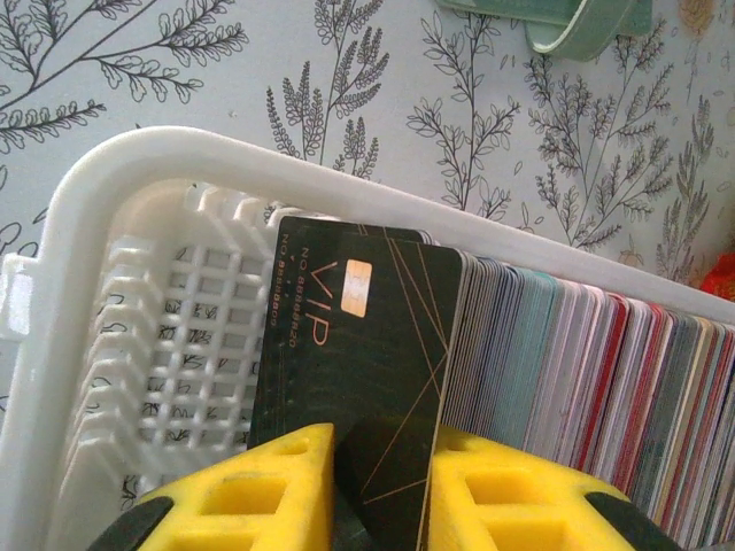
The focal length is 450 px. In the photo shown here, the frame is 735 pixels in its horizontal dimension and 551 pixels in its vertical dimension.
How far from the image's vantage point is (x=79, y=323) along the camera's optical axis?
7.7cm

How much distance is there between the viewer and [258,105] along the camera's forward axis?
12.3 centimetres

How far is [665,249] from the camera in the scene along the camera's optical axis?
221mm

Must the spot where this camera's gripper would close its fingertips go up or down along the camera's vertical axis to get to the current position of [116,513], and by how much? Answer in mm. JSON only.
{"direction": "down", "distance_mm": 30}

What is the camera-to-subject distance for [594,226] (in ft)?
0.635

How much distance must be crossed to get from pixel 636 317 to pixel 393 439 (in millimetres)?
85

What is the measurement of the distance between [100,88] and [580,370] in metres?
0.138

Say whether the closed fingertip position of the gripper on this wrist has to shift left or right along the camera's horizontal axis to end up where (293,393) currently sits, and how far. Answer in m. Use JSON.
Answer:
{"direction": "left", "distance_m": 0.019}

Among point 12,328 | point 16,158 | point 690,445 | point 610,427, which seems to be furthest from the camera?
point 690,445

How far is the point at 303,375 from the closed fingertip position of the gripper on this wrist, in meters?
0.023

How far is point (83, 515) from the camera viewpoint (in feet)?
0.385

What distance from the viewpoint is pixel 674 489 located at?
0.495 ft

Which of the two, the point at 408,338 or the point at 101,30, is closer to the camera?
the point at 408,338

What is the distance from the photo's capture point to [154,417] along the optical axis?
12.2 centimetres

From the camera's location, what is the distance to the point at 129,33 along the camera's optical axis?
106mm

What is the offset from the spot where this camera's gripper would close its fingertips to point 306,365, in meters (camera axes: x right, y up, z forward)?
(-0.016, 0.015, 0.008)

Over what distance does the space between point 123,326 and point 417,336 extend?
83 mm

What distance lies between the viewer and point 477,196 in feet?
0.532

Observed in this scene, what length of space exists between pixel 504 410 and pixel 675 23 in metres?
0.197

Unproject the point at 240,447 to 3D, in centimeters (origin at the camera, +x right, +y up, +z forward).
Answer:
(-3.9, -5.2, 13.4)

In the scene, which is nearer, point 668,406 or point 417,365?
point 417,365

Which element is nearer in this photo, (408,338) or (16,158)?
(408,338)

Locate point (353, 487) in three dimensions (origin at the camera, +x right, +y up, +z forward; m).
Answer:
(-0.003, -0.041, 0.085)

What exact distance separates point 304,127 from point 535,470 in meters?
0.105

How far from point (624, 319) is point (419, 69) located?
0.317ft

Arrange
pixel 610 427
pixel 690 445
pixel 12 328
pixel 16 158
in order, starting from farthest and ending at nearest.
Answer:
pixel 690 445
pixel 610 427
pixel 16 158
pixel 12 328

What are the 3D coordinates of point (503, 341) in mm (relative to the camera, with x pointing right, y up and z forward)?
(30, -15, 101)
